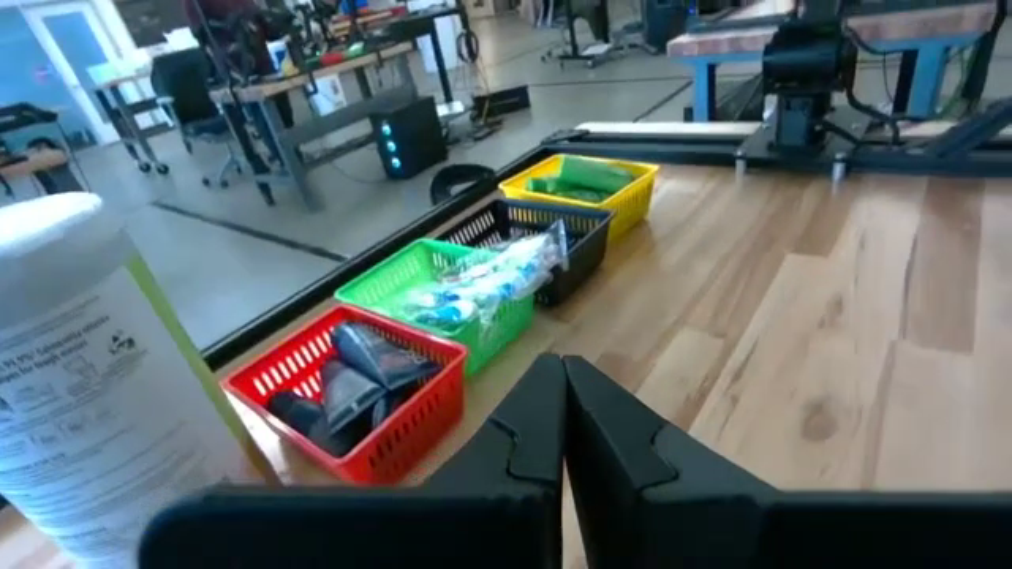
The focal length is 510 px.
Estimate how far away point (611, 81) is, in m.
4.379
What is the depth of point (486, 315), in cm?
36.3
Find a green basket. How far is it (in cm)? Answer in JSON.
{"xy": [413, 267], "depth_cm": 50.1}
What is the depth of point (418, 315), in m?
0.392
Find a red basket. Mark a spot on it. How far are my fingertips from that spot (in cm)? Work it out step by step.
Where the fingertips would meet: pixel (557, 379), depth ≈ 11.0 cm
Red basket: pixel (377, 463), depth ≈ 31.1 cm
Ahead = object depth − fingertip depth = 31.1 − 11.0 = 20.1 cm
Right of the fingertips ≈ -9.0 cm
Down from the fingertips ≈ 8.7 cm
Straight-line distance = √(ahead² + right² + down²) = √(20.1² + (-9.0)² + 8.7²) = 23.7 cm
